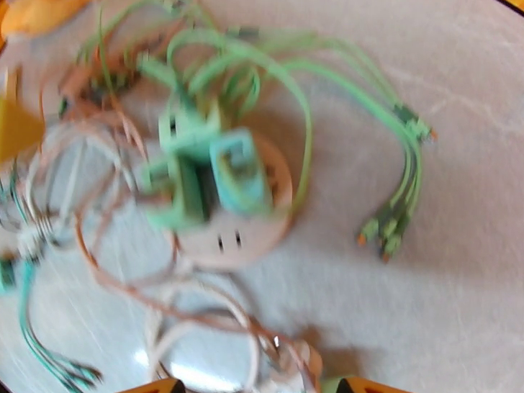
- distance, fingertips to the round pink socket at (x=265, y=238): 12 centimetres
